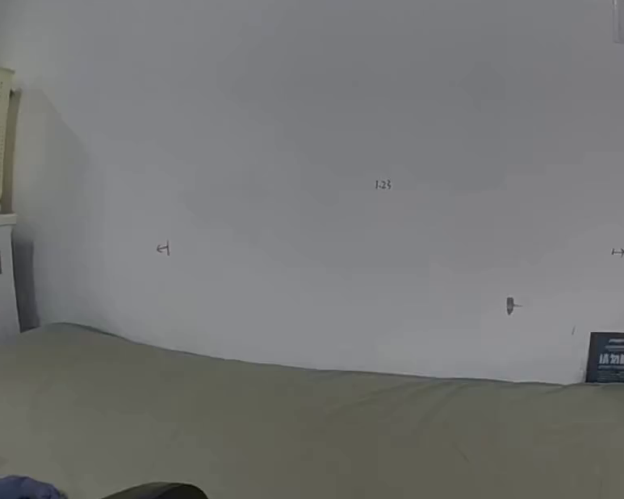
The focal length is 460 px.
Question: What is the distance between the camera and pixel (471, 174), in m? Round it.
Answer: about 1.05 m

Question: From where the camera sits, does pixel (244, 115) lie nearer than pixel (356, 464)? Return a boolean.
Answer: false

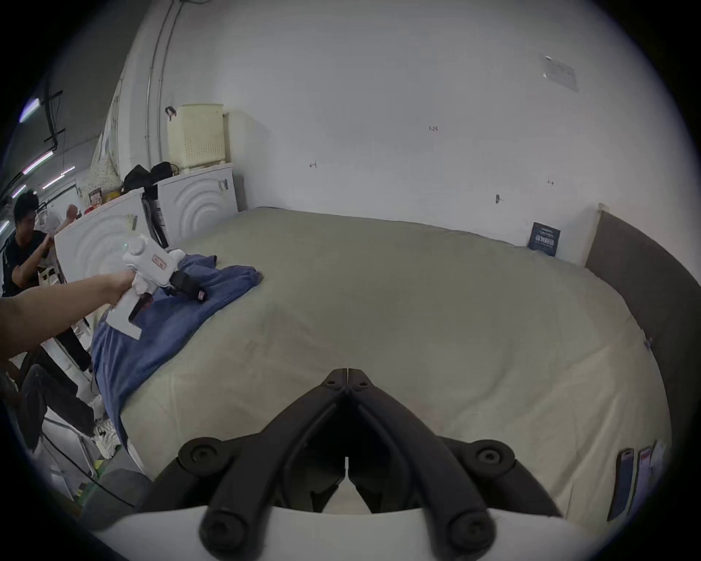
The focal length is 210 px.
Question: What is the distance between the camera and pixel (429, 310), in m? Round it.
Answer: about 0.39 m

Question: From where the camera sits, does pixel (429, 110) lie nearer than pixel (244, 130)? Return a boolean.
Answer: true

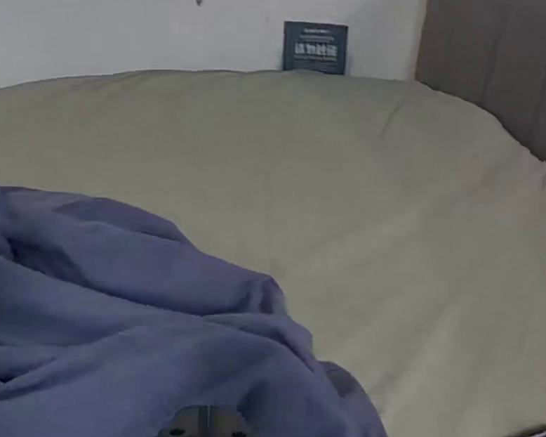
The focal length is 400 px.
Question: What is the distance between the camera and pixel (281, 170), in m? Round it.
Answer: about 0.51 m

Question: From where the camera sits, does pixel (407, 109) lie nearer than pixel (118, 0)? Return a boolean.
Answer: true

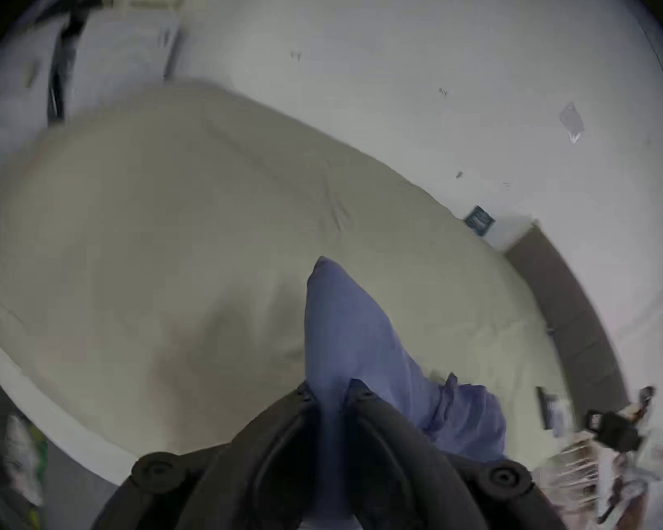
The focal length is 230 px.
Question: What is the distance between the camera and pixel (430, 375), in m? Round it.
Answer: about 0.32 m

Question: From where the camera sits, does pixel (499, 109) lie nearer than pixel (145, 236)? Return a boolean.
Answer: false

